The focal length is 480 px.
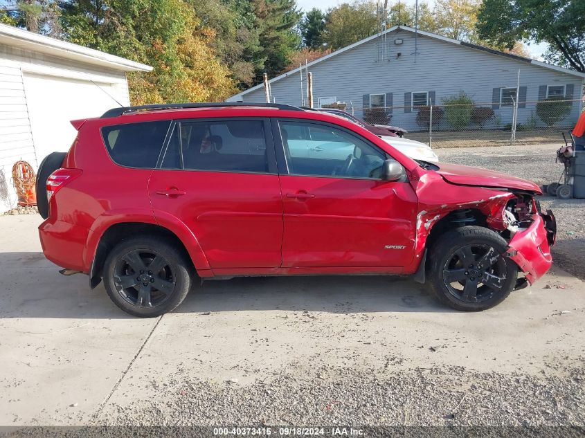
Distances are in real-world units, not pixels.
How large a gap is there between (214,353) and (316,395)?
963 mm

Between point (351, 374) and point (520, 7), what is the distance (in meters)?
30.0

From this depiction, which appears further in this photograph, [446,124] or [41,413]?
[446,124]

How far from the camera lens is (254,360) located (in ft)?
11.8

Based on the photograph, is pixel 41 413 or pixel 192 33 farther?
pixel 192 33

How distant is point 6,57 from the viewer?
9.31 meters

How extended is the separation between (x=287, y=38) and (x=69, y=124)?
3596 centimetres

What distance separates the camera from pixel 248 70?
37.0 metres

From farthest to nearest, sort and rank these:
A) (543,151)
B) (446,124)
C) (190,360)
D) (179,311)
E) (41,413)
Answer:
1. (446,124)
2. (543,151)
3. (179,311)
4. (190,360)
5. (41,413)

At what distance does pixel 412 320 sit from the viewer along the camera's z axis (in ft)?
13.7

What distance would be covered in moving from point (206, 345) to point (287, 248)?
3.53 feet

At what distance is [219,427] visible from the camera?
9.43 ft

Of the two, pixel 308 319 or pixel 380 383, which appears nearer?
pixel 380 383

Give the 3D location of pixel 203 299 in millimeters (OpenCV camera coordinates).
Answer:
(-892, 802, 4812)

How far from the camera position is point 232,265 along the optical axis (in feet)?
14.2

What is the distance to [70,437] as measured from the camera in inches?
111

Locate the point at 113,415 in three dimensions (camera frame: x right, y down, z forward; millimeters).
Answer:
(-1116, 1228, 3010)

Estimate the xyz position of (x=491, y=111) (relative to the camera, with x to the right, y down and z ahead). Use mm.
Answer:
(10946, -5891, 26453)

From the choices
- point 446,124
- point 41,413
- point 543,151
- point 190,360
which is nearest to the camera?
point 41,413

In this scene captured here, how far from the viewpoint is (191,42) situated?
2777 cm

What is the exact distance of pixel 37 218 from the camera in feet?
29.0

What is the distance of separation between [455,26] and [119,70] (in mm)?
46163

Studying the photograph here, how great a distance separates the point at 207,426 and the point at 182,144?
95.3 inches
